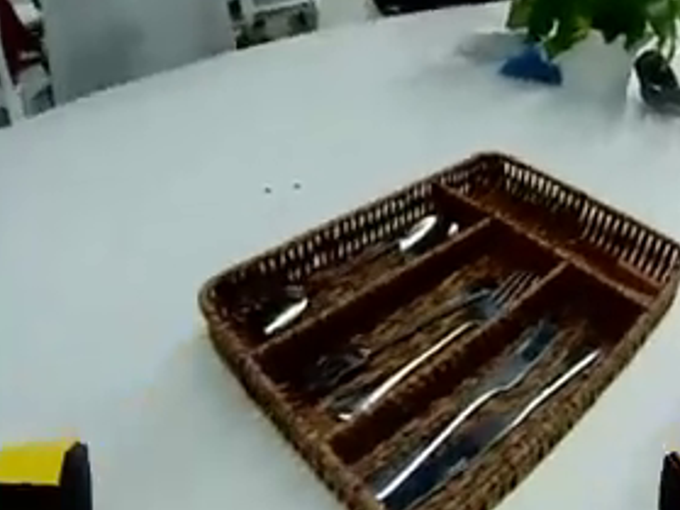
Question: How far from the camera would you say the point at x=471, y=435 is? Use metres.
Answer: 0.323 m.

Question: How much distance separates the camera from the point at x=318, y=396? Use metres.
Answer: 0.357 m.

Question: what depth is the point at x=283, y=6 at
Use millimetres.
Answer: 2671 mm.

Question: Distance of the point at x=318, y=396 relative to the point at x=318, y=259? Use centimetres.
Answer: 13.7 cm.

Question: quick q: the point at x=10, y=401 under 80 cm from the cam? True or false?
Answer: True.

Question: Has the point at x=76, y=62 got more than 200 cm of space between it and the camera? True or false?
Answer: False.

